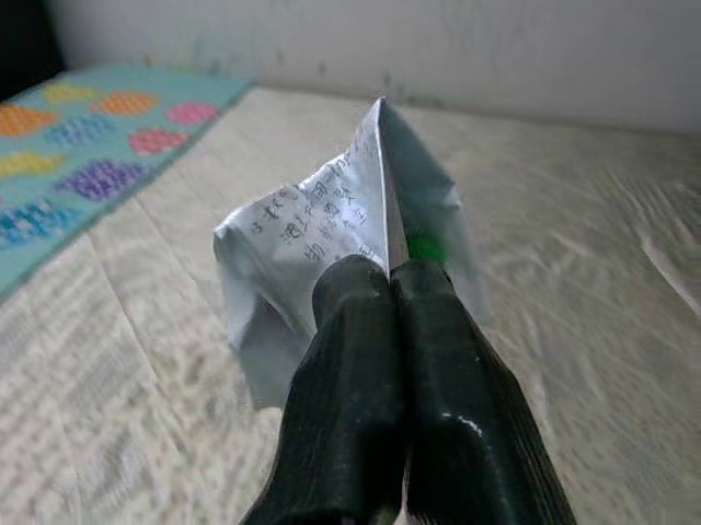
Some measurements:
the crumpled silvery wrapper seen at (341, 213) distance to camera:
126 mm
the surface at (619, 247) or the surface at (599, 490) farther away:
The surface at (619, 247)
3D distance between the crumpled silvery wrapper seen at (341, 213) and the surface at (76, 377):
504 mm
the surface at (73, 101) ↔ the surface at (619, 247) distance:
1226 mm
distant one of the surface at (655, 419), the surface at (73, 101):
The surface at (73, 101)
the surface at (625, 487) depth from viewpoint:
442 mm
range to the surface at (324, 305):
90 mm
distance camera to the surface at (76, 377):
497 mm
